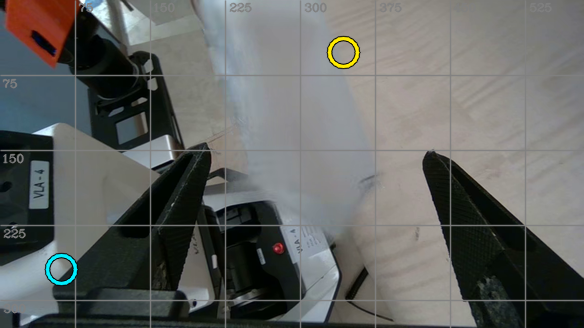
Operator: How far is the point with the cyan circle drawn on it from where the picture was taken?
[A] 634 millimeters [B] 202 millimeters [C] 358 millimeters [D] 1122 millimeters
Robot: [B]
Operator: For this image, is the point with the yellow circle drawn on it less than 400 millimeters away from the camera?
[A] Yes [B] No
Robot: [A]
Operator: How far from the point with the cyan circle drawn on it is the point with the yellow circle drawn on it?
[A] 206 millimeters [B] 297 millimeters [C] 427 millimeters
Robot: [B]
